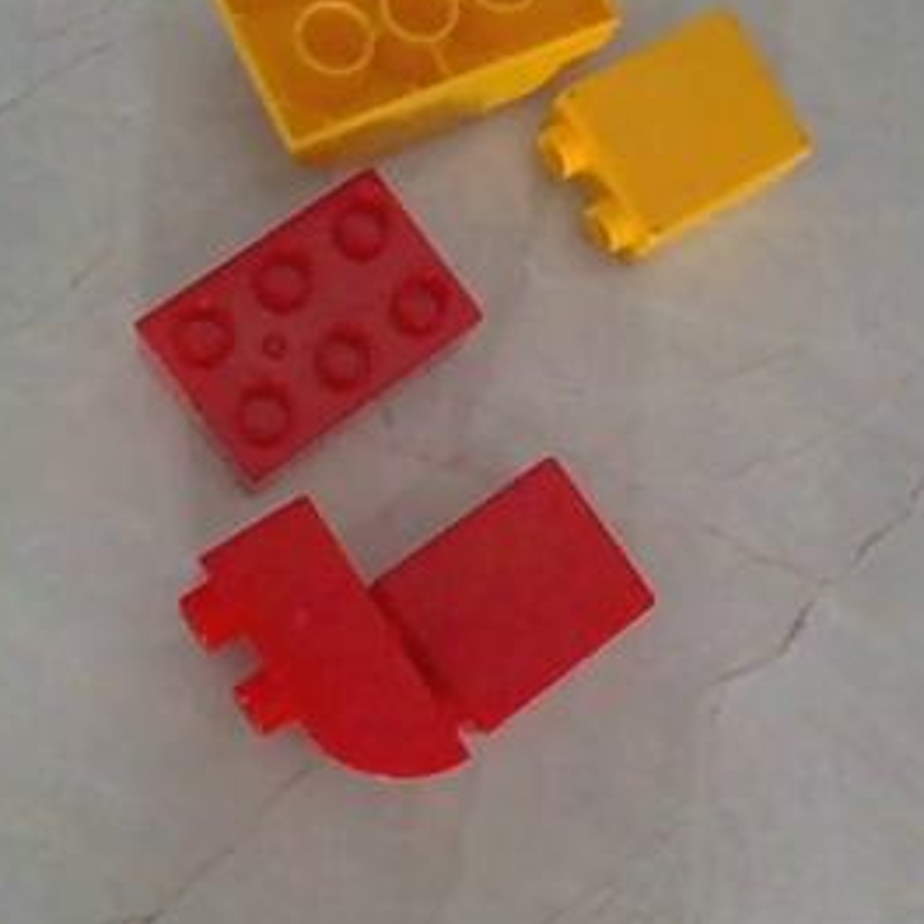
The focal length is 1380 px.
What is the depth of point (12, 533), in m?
0.226
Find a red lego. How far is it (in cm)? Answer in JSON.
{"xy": [295, 334], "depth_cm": 22.3}
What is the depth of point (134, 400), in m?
0.233
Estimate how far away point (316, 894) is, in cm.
23.2
